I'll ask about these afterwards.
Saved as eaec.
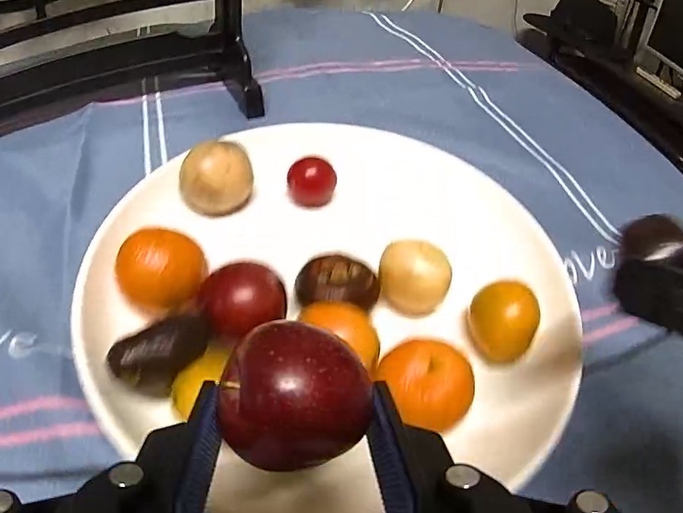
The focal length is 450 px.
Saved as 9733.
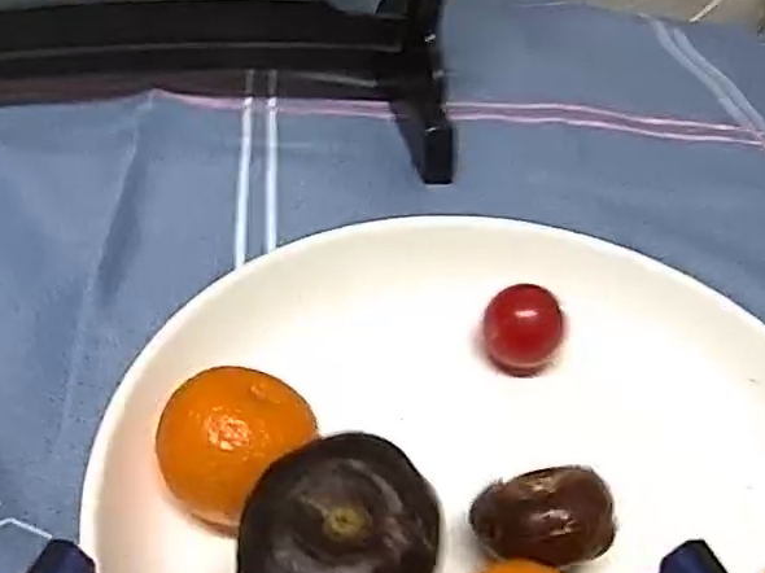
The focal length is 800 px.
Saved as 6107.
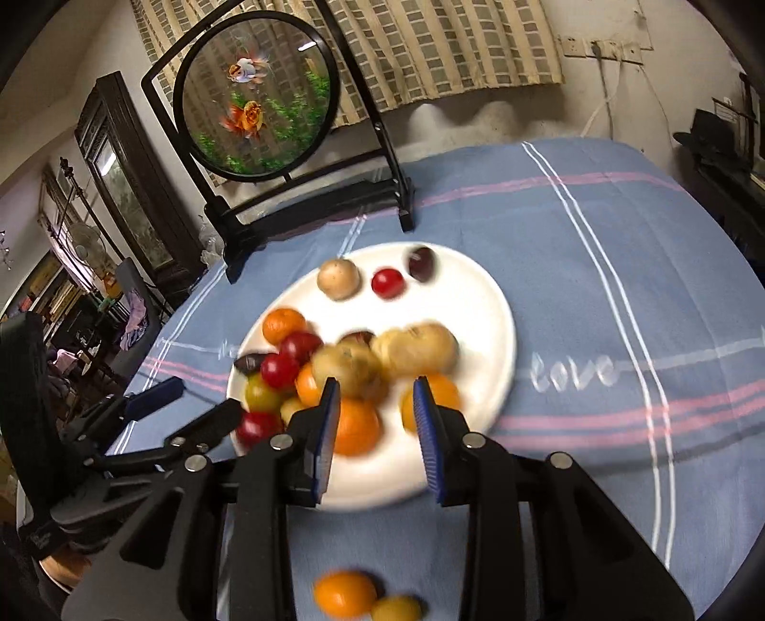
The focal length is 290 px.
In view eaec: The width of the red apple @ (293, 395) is 0.036 metres.
